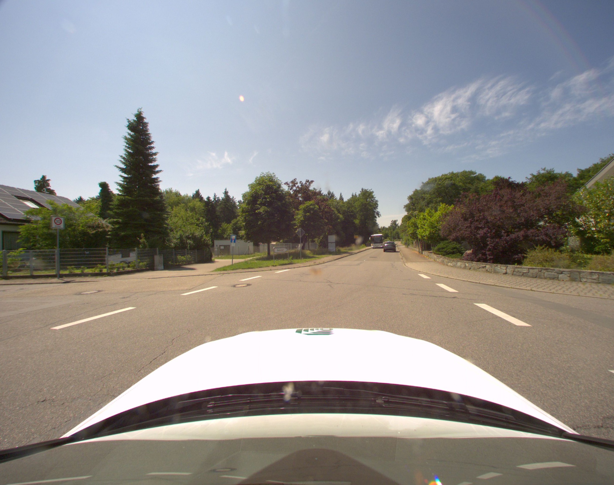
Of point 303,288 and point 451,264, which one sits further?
point 451,264

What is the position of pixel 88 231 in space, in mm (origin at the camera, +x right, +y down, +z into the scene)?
(-17457, -736, 18041)

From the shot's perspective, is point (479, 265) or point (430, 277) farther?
point (479, 265)

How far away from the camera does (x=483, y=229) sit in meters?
12.3

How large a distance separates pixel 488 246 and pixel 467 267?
1.49m

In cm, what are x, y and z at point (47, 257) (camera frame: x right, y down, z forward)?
(-2030, 122, 1768)

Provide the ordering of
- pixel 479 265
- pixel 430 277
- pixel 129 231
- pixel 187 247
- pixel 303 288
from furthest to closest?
pixel 187 247
pixel 129 231
pixel 479 265
pixel 430 277
pixel 303 288

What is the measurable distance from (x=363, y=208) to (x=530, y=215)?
6056 cm

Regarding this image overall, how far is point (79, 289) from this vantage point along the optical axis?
918 centimetres

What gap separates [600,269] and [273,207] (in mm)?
22254

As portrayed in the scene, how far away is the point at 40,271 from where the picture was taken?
1511cm

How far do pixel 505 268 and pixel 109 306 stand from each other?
14555 millimetres

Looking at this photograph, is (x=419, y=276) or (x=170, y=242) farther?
(x=170, y=242)

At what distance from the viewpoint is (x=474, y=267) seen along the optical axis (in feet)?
38.2

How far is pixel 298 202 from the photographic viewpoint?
1357 inches

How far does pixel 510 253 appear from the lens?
459 inches

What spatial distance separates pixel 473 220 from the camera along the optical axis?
516 inches

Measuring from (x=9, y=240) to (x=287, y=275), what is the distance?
22.2 meters

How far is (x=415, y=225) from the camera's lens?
84.1ft

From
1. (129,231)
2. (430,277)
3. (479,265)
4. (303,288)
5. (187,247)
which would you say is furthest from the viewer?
(187,247)

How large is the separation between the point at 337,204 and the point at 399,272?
6319cm

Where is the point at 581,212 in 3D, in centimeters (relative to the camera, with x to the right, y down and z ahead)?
(1368, -143, 1162)

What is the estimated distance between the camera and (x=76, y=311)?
18.9 ft
